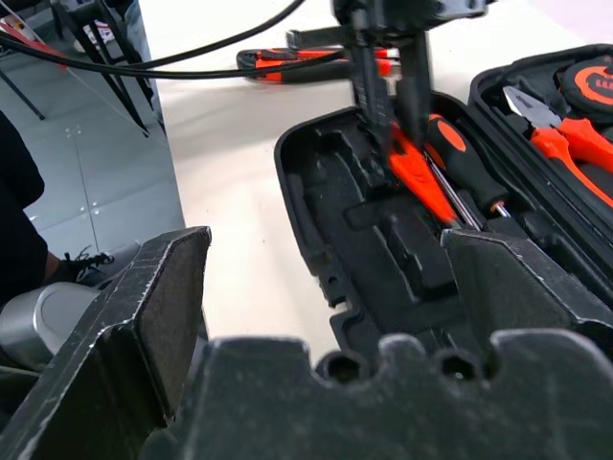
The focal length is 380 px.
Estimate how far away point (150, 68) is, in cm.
35.6
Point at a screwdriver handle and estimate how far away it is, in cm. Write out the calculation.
Position in the image: (452, 152)
Opposite edges: (449, 177), (476, 151)
Size in the image = √((476 - 449)² + (177 - 151)²) = 37 px
Real size ≈ 2.3 cm
Depth = focal length · real size / size in the image = 380 · 2.3 / 37 = 23.6 cm
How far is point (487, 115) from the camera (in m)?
0.252
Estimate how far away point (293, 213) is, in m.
0.217
